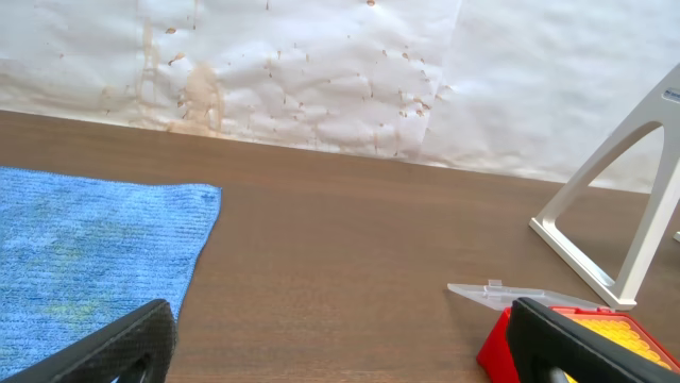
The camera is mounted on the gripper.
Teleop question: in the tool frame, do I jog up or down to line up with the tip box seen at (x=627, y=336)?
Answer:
It's down.
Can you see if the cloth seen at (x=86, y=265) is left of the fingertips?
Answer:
yep
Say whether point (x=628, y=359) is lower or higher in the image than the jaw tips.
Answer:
In the image, point (x=628, y=359) appears lower than the jaw tips.
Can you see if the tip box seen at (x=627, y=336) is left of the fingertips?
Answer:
nope
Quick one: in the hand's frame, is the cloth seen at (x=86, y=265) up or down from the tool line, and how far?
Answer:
It's 11.9 centimetres down in the gripper's frame.
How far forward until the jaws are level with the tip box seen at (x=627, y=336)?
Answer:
That'd be 13.6 centimetres.
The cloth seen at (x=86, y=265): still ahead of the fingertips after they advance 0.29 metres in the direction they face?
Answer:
nope
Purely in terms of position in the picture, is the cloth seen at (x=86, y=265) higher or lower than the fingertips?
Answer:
In the picture, the cloth seen at (x=86, y=265) appears higher than the fingertips.
